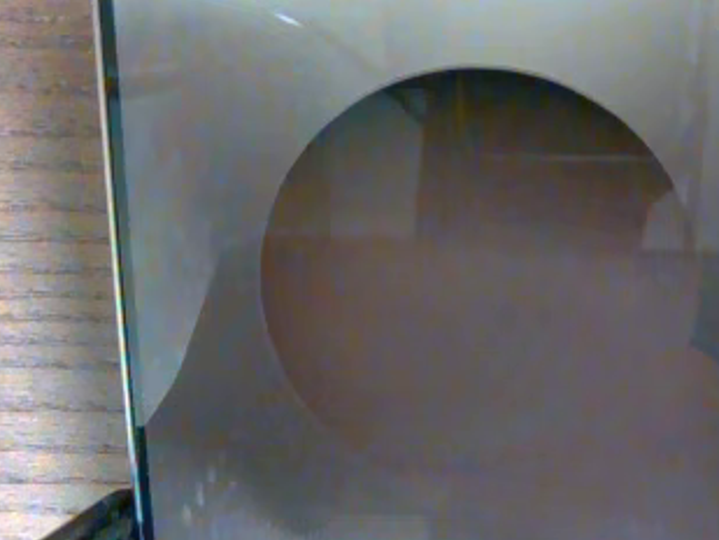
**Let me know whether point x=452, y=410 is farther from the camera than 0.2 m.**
no

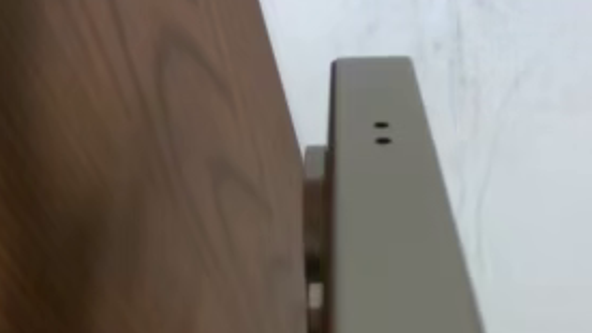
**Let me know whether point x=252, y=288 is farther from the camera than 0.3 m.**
yes

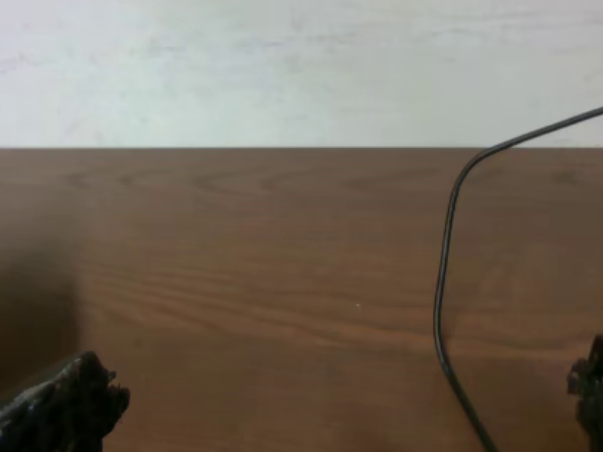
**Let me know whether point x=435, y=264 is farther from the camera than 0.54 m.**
no

